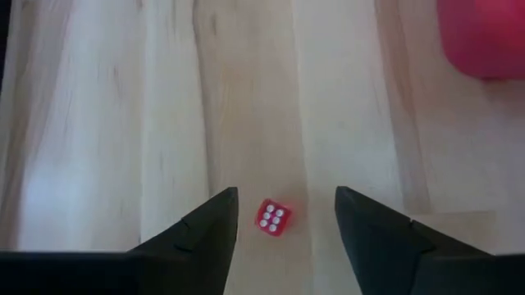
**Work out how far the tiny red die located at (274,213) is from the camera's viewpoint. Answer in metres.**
Close to 0.124 metres.

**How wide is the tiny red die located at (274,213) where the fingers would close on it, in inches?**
Best guess: 0.6 inches.

